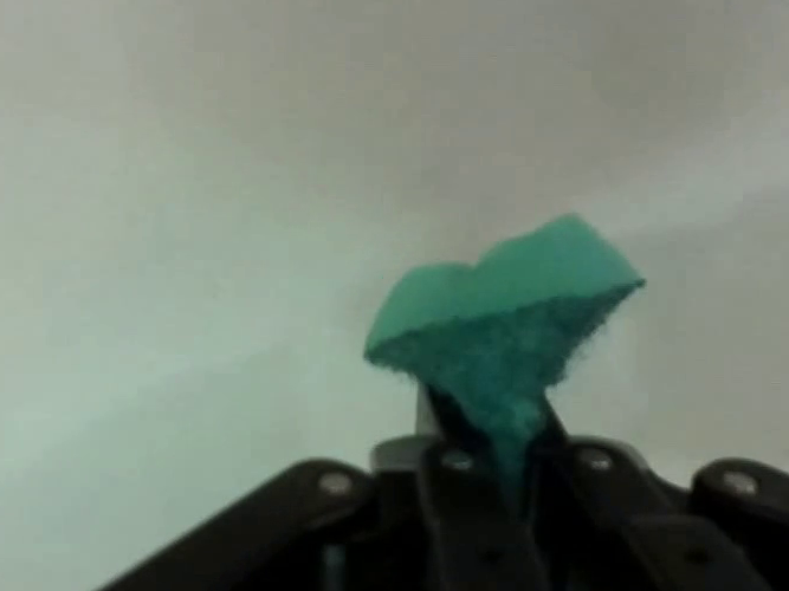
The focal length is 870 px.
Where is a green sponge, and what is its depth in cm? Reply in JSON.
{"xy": [483, 328], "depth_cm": 14.4}
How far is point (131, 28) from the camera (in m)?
0.18
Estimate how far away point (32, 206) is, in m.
0.19
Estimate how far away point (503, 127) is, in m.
0.19
